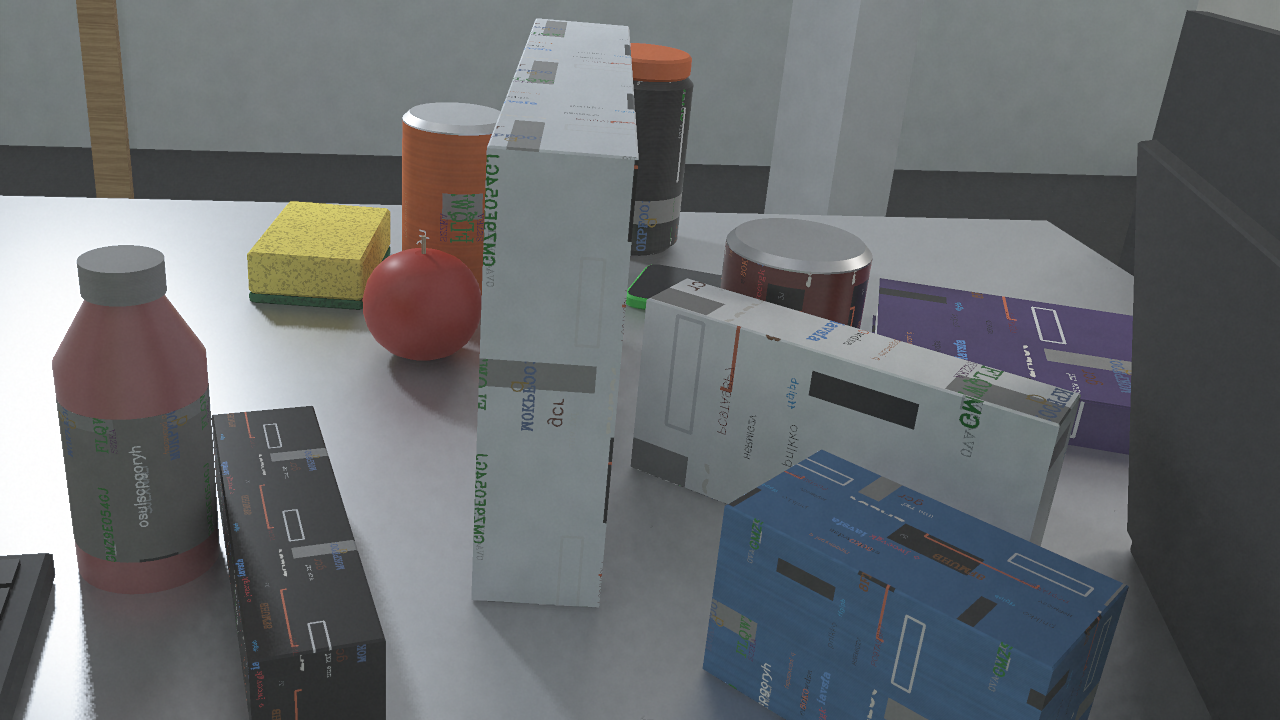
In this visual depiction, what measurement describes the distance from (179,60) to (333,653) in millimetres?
3821

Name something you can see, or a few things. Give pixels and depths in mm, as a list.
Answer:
- bottle (135,429): 442 mm

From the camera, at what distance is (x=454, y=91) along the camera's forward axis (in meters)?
4.031

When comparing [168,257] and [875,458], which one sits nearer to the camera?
[875,458]

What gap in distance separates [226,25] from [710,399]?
144.34 inches

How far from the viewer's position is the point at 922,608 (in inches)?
15.08

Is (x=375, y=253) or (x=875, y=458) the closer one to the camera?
(x=875, y=458)

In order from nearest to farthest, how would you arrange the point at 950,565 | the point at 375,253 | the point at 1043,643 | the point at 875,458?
the point at 1043,643
the point at 950,565
the point at 875,458
the point at 375,253

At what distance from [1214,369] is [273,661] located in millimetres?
338

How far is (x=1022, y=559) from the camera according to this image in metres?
0.412

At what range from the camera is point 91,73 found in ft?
10.148

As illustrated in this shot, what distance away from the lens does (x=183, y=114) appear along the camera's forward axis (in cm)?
387.6

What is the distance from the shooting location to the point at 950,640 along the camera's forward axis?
14.93 inches

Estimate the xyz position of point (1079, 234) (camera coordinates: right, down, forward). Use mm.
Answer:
(1454, -415, 3939)

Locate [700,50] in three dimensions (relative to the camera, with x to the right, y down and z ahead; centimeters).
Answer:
(21.1, -107.9, 415.2)

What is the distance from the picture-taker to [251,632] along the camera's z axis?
0.399 m

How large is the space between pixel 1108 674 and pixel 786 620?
0.151 metres

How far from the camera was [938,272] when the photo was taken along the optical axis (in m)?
0.911
